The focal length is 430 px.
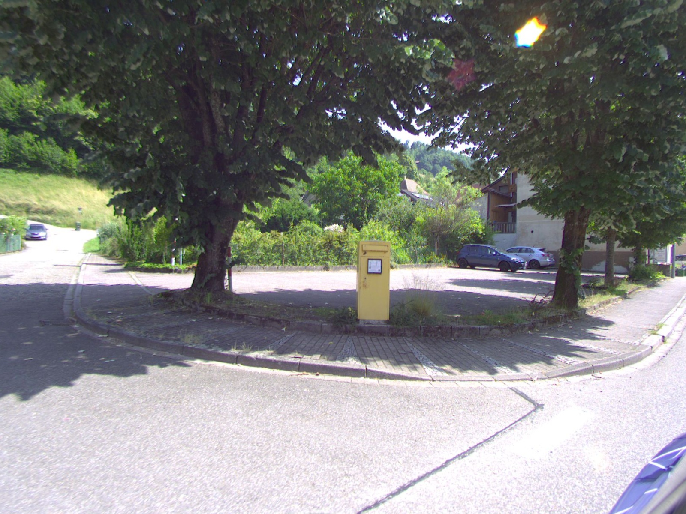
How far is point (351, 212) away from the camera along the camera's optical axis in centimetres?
4891

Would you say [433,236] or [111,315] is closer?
[111,315]

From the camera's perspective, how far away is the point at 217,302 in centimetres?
772

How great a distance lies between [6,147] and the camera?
212 feet

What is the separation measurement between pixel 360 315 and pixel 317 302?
285 cm

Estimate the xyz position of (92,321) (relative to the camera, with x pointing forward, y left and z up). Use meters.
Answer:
(6.46, 3.92, -0.97)

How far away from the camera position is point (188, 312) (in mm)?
7451

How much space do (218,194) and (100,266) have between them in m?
10.9

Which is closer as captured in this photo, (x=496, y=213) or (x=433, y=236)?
(x=433, y=236)

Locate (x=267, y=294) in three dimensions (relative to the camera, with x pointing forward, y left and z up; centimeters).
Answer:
(1047, 189, -88)

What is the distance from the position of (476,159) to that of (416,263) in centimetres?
1368

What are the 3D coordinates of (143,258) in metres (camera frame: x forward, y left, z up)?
(17.28, 8.30, -0.08)

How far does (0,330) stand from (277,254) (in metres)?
11.8

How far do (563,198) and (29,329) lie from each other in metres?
9.74

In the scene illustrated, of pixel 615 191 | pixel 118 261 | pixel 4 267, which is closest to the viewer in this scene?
pixel 615 191

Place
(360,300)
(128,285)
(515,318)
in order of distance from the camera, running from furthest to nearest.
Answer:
1. (128,285)
2. (515,318)
3. (360,300)

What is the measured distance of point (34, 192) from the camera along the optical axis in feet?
196

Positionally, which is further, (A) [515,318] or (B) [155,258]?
(B) [155,258]

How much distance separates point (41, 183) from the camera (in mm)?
63655

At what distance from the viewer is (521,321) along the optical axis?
24.6ft

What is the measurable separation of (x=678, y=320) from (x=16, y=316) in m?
13.1

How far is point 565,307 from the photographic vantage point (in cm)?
912

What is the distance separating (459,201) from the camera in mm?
25754
